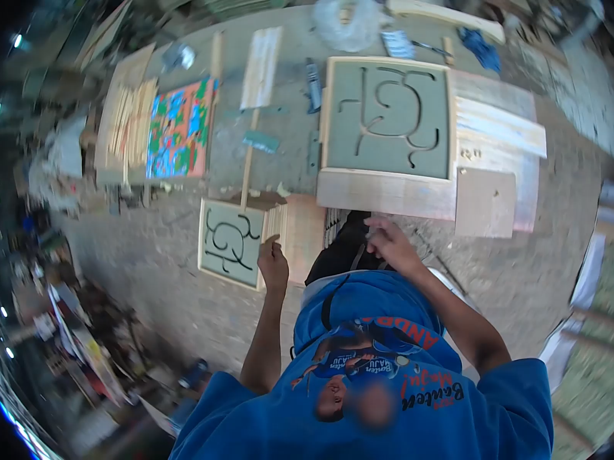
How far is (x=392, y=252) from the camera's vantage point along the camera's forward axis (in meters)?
0.388

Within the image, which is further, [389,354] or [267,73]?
[267,73]

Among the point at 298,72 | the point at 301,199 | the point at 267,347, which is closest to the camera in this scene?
the point at 267,347

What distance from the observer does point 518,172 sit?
1.305 ft

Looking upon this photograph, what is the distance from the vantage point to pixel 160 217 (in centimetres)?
163.0

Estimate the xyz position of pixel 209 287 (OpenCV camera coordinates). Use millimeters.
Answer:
(-727, 422, 1616)

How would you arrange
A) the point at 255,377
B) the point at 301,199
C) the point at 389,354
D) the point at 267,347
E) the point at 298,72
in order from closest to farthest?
the point at 389,354
the point at 255,377
the point at 267,347
the point at 298,72
the point at 301,199

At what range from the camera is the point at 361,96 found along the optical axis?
475 mm

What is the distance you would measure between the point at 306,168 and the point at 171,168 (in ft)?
1.410

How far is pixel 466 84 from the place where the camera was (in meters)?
0.389

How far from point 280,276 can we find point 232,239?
40.0 centimetres

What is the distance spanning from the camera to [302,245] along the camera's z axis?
0.996 meters

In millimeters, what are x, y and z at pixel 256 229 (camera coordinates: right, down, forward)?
(-174, -2, 800)

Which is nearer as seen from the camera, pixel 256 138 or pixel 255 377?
pixel 255 377

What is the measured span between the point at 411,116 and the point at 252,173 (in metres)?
0.421

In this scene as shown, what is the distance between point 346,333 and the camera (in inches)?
11.43

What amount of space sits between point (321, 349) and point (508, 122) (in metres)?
0.642

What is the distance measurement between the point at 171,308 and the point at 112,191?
1162mm

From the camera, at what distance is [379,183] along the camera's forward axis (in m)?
0.508

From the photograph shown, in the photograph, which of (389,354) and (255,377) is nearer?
(389,354)

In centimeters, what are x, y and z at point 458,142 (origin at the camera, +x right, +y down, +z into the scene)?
(35.0, -20.5, 43.7)

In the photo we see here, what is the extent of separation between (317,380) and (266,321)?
0.266m

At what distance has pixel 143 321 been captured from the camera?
1.900m
